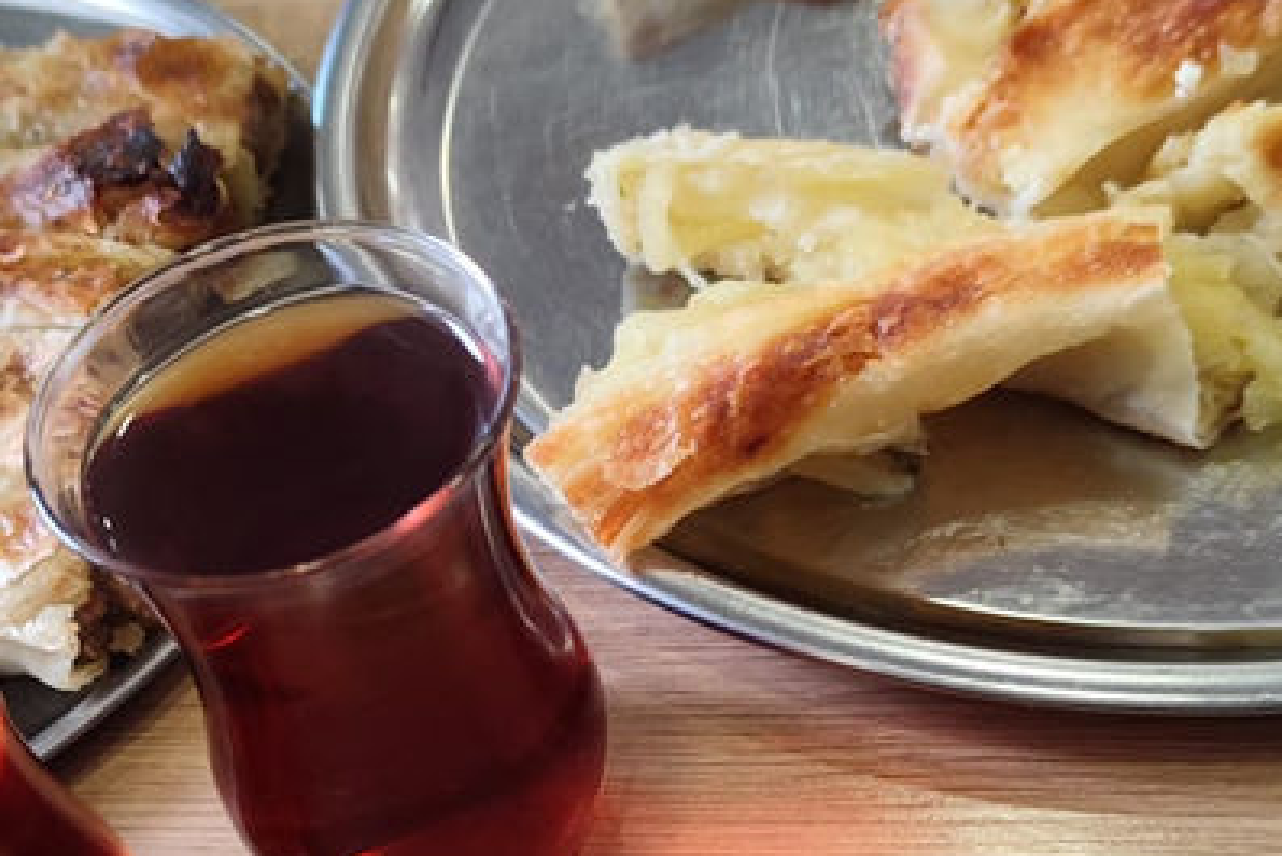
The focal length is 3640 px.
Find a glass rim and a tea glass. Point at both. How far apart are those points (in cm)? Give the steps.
Glass rim: pixel (134, 376), depth ≈ 42.2 cm
Tea glass: pixel (369, 628), depth ≈ 39.7 cm
Gap in the image plane ≈ 4.1 cm
Depth gap = 42.2 - 39.7 = 2.5 cm
Straight-line distance = √(gap in the image plane² + depth gap²) = √(4.1² + 2.5²) = 4.8 cm
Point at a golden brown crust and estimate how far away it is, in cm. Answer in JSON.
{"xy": [825, 369], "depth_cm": 43.9}
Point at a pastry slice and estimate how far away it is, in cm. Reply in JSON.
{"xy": [915, 211], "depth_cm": 47.3}
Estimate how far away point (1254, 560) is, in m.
0.44
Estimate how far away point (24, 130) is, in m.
0.54
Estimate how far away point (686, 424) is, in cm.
44.0
